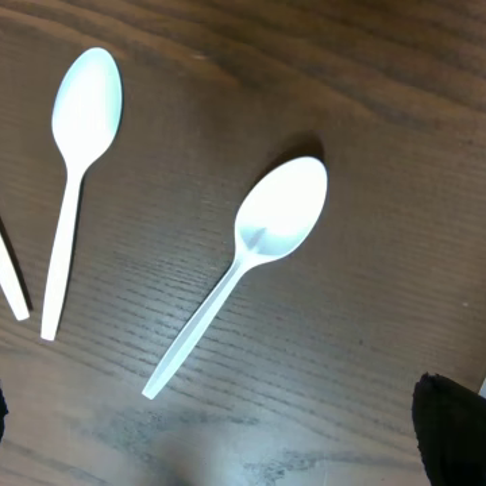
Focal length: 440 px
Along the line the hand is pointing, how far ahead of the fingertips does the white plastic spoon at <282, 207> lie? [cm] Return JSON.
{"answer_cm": 14.1}

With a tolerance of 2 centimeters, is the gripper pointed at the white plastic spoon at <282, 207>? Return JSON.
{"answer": false}

